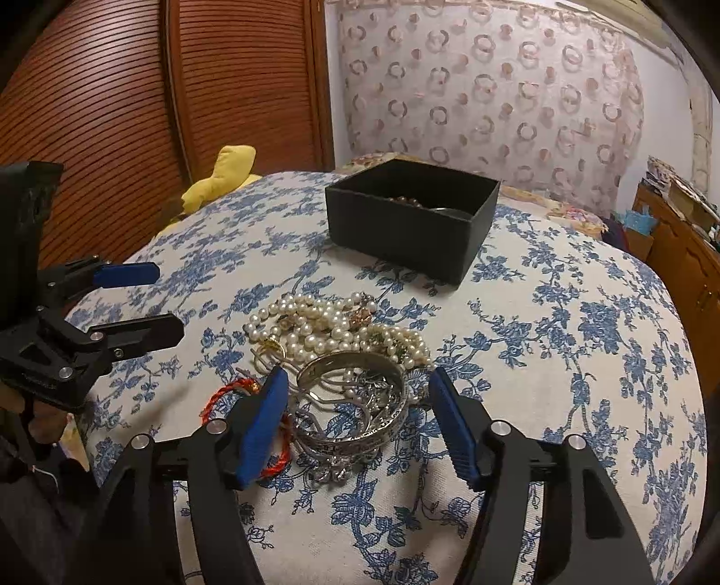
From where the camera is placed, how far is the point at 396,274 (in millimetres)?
223

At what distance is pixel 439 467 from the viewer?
0.114 m

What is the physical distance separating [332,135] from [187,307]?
7.515 feet

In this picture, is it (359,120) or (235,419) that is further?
(359,120)

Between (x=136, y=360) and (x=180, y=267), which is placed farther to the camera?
(x=180, y=267)

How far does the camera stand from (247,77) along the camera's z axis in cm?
71.3

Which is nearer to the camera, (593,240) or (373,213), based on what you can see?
(373,213)

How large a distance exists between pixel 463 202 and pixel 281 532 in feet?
1.052

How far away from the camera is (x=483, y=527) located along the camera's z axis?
0.134ft

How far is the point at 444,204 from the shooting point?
0.944 feet

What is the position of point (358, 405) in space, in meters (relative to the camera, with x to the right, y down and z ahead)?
(0.000, 0.054, 0.140)

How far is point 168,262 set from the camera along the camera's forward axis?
267mm

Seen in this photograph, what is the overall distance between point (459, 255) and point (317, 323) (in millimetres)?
109

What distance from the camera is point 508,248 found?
24.8 centimetres

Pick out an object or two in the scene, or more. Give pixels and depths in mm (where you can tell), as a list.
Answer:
- brown slatted wardrobe (135,90)
- black box (405,225): 200 mm
- pearl necklace (324,324)
- yellow plush toy (225,176): 575 mm
- silver bangle (356,405)
- red cord bracelet (234,392)

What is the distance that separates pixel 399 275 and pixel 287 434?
0.483 ft

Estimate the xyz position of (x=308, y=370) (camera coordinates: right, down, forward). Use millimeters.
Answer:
(-28, 37, 148)

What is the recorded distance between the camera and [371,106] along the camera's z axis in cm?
179.4
